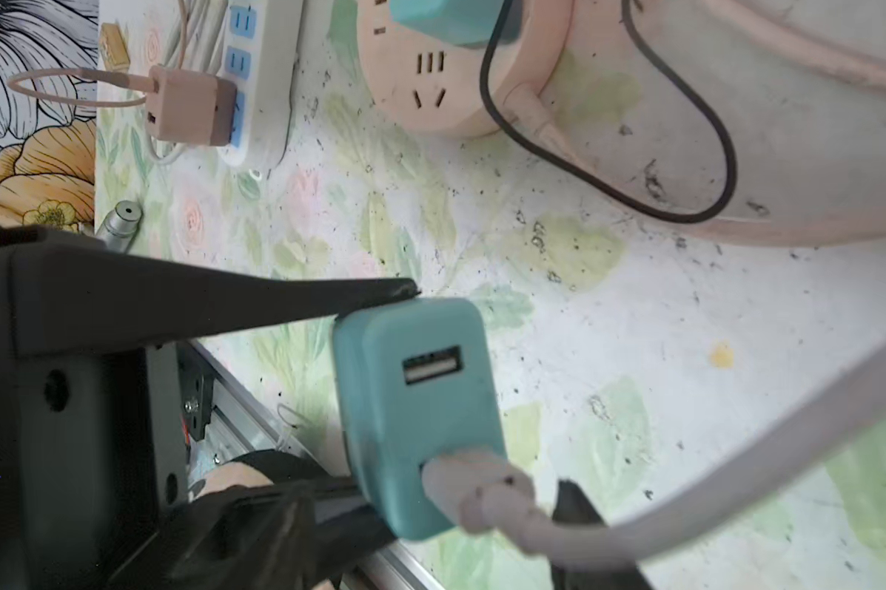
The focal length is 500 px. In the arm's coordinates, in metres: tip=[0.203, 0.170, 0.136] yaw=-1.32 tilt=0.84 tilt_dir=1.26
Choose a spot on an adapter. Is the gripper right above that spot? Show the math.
Adapter: pixel (417, 409)
Going straight down, the gripper lands at: (426, 511)
Error right in the picture ≈ -0.002 m
Error up in the picture ≈ 0.018 m
Picture right, in the arm's axes = (cos(yaw), sin(yaw)) = (cos(-1.32), sin(-1.32)) = (0.248, -0.969)
Picture up, in the arm's axes = (-sin(yaw), cos(yaw)) = (0.969, 0.248)
Move = error right · picture right + error up · picture up = -0.002 · (0.248, -0.969) + 0.018 · (0.969, 0.248) = (0.017, 0.006) m
Goal = tip + move = (0.203, 0.170) + (0.017, 0.006) = (0.220, 0.176) m
Distance to move = √(0.017² + 0.006²) = 0.018 m
Lined up (within 0.02 m)? 0.018 < 0.02, so yes
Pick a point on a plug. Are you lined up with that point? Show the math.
Plug: pixel (474, 491)
Going straight down, the gripper lands at: (426, 511)
Error right in the picture ≈ 0.015 m
Error up in the picture ≈ 0.012 m
Picture right, in the arm's axes = (cos(yaw), sin(yaw)) = (cos(-1.32), sin(-1.32)) = (0.248, -0.969)
Picture up, in the arm's axes = (-sin(yaw), cos(yaw)) = (0.969, 0.248)
Move = error right · picture right + error up · picture up = 0.015 · (0.248, -0.969) + 0.012 · (0.969, 0.248) = (0.015, -0.012) m
Goal = tip + move = (0.203, 0.170) + (0.015, -0.012) = (0.218, 0.158) m
Distance to move = √(0.015² + (-0.012)²) = 0.019 m
Lined up (within 0.02 m)? 0.019 < 0.02, so yes
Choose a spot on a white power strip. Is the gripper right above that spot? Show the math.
White power strip: pixel (274, 10)
Going straight down, the gripper lands at: (426, 511)
Error right in the picture ≈ -0.220 m
Error up in the picture ≈ 0.163 m
Picture right, in the arm's axes = (cos(yaw), sin(yaw)) = (cos(-1.32), sin(-1.32)) = (0.248, -0.969)
Picture up, in the arm's axes = (-sin(yaw), cos(yaw)) = (0.969, 0.248)
Move = error right · picture right + error up · picture up = -0.220 · (0.248, -0.969) + 0.163 · (0.969, 0.248) = (0.103, 0.254) m
Goal = tip + move = (0.203, 0.170) + (0.103, 0.254) = (0.306, 0.424) m
Distance to move = √(0.103² + 0.254²) = 0.274 m
Lined up (within 0.02 m)? 0.274 ≥ 0.02, so no
